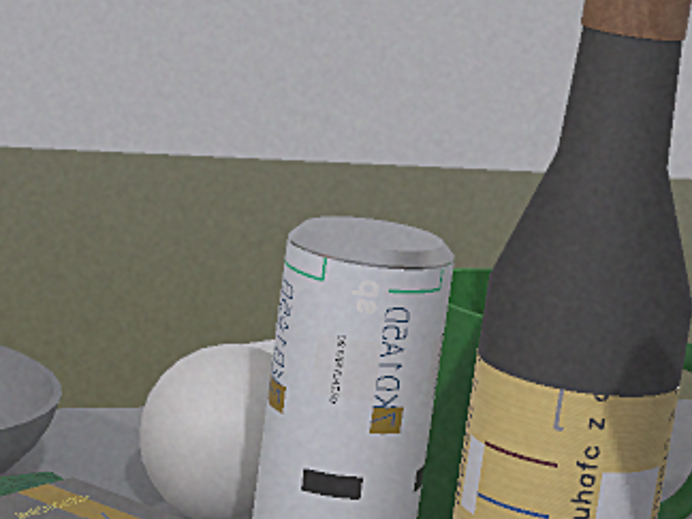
sensor-to-can located at (347, 430) distance = 685 millimeters
sensor-to-bottle located at (573, 409) distance = 616 millimeters
sensor-to-ball located at (208, 432) distance = 776 millimeters
